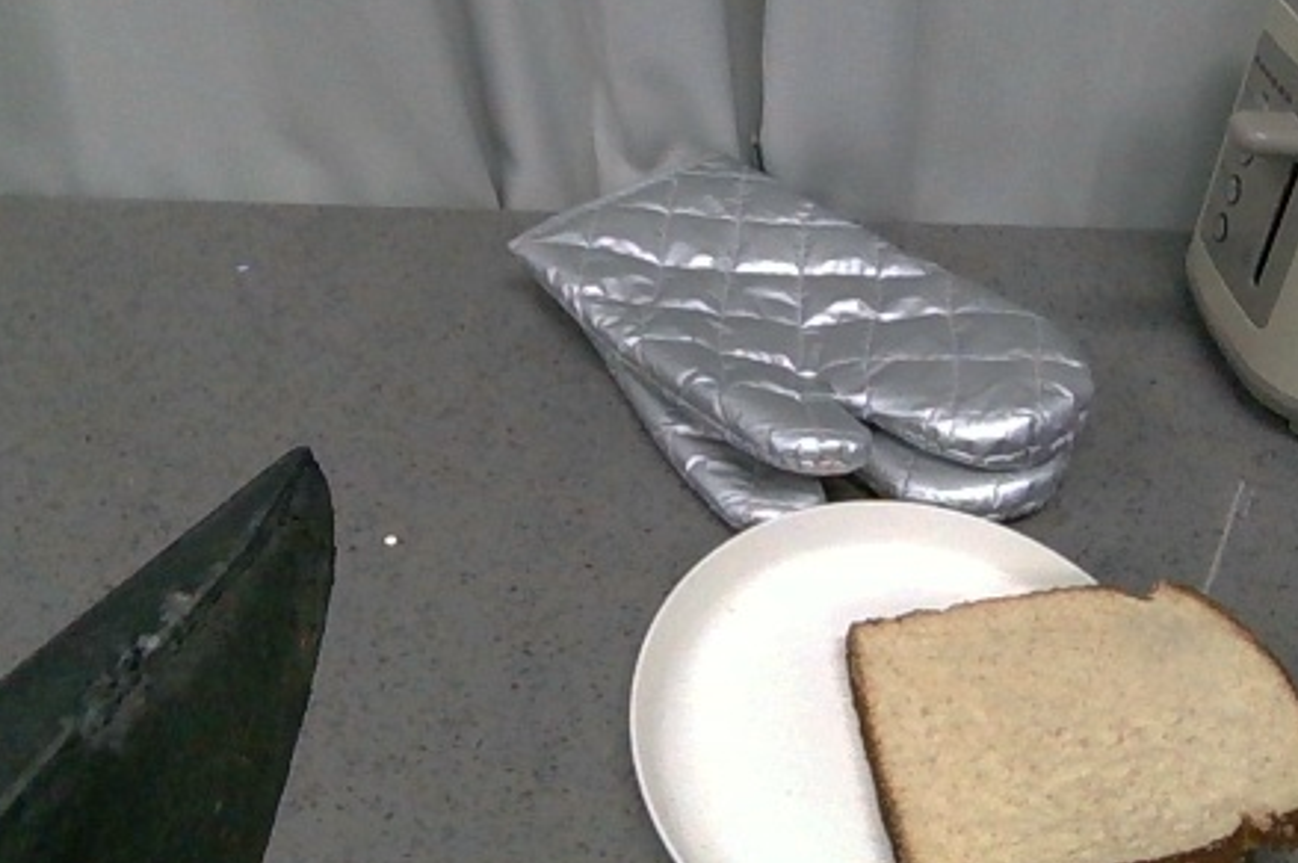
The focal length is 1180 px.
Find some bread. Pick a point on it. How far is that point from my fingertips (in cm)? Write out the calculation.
Where the fingertips would meet: at (819, 474), depth ≈ 10.2 cm
Bread: at (1077, 746), depth ≈ 37.6 cm
Forward = object depth - fingertip depth = 37.6 - 10.2 = 27.4 cm
Right of the fingertips ≈ 11.1 cm
Down from the fingertips ≈ 13.7 cm
Straight-line distance = √(forward² + right² + down²) = √(27.4² + 11.1² + 13.7²) = 32.6 cm
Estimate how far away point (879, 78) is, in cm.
62.4
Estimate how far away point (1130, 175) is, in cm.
66.8
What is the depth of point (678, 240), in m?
0.596
